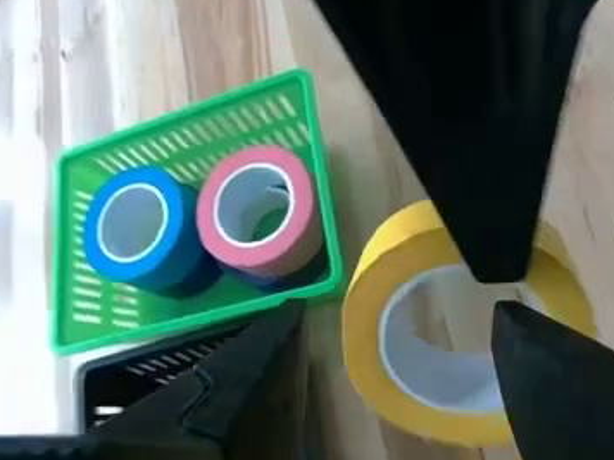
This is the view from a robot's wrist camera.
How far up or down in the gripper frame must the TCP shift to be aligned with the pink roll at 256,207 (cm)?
Go 3 cm down.

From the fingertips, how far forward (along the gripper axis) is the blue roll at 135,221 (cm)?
18 cm ahead.

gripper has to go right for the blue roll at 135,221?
No

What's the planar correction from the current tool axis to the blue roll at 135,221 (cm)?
Move 12 cm left and 3 cm down.

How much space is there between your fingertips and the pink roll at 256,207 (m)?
It measures 0.20 m.

